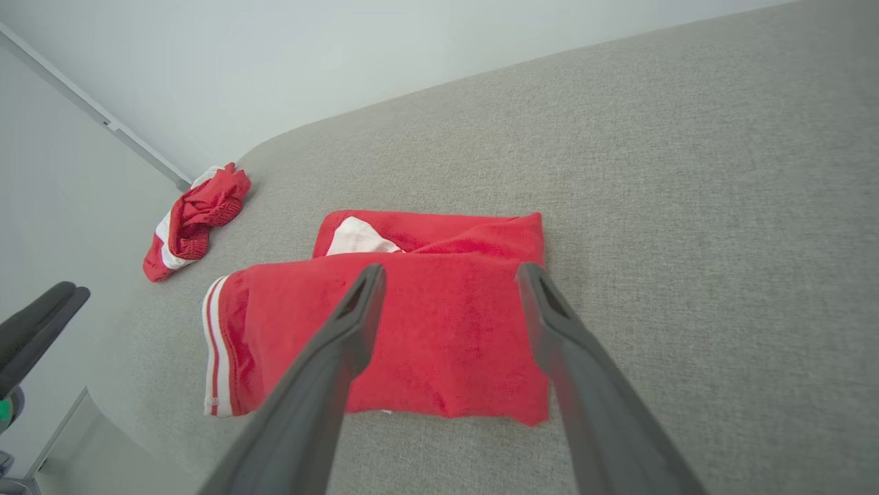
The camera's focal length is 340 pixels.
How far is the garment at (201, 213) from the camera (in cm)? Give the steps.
Physical size ≈ 17.6 cm
Edges: (149, 279), (237, 170)
Apparent size = √((237 − 149)² + (279 − 170)²) = 140 px
Depth = focal length × physical size / apparent size = 340 × 17.6 / 140 = 42.7 cm
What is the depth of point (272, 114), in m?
0.799
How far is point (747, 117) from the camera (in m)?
0.207
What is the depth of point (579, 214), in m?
0.212
